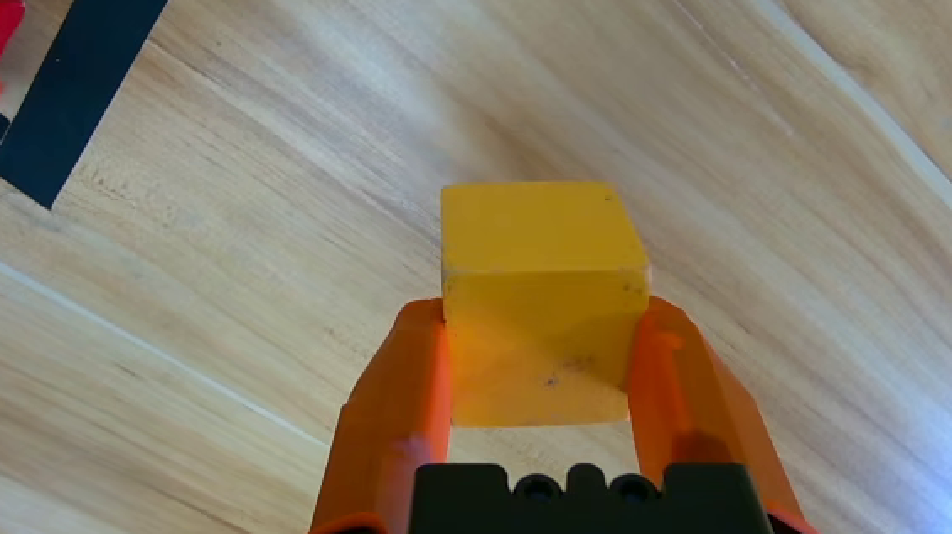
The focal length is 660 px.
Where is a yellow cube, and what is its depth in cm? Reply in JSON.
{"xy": [546, 261], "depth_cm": 12.8}
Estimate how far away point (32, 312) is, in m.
0.226
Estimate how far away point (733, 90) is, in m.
0.202
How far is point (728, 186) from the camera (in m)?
0.216
